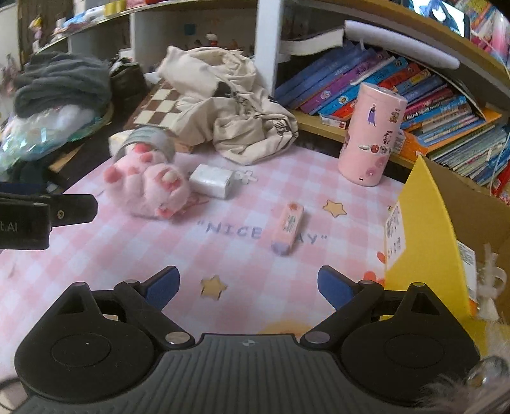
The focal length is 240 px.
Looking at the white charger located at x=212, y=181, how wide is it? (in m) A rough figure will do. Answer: 0.06 m
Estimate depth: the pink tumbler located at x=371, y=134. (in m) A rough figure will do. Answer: 0.31 m
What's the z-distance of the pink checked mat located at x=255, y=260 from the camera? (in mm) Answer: 248 mm
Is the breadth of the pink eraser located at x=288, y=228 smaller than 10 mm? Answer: no
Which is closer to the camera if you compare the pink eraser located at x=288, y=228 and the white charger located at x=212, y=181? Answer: the pink eraser
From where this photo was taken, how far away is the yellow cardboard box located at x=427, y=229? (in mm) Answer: 170 mm
